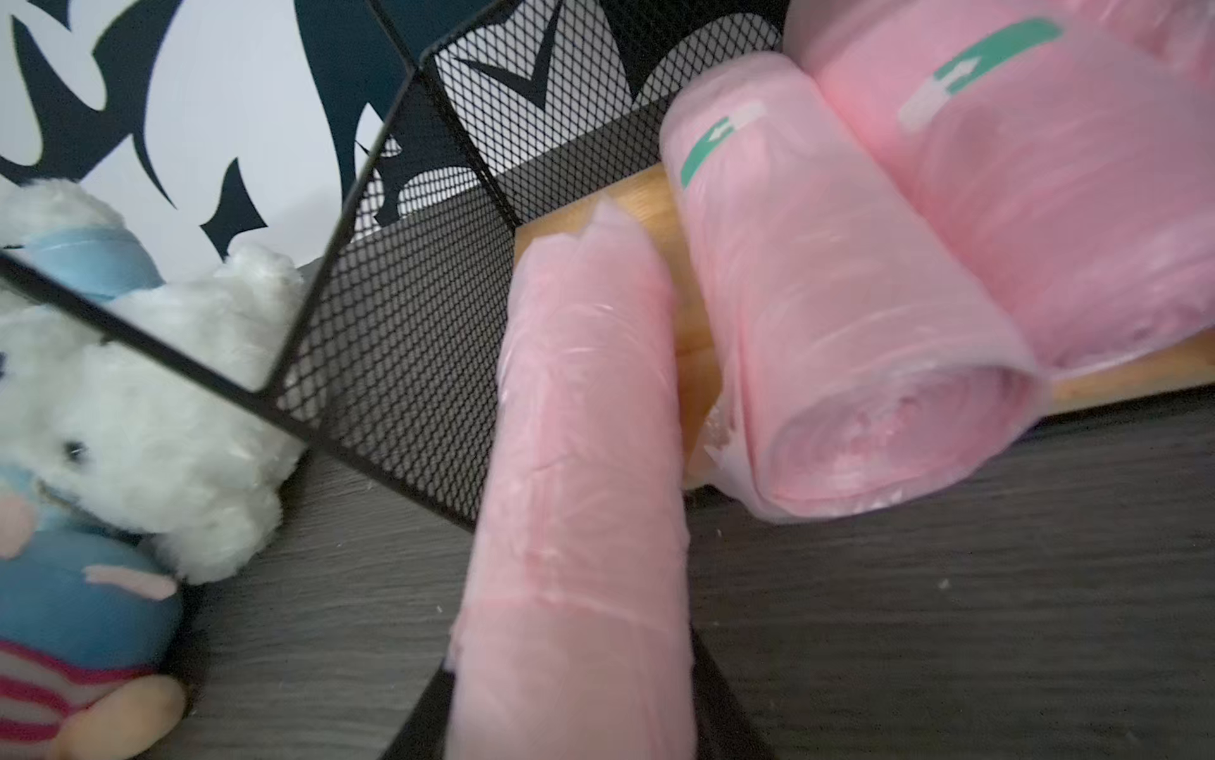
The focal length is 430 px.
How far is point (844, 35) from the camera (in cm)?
12.5
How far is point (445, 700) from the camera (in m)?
0.065
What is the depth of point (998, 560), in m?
0.098
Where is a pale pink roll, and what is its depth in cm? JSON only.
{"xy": [883, 384], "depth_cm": 7.2}
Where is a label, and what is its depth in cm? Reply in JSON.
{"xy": [748, 112], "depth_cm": 12.1}
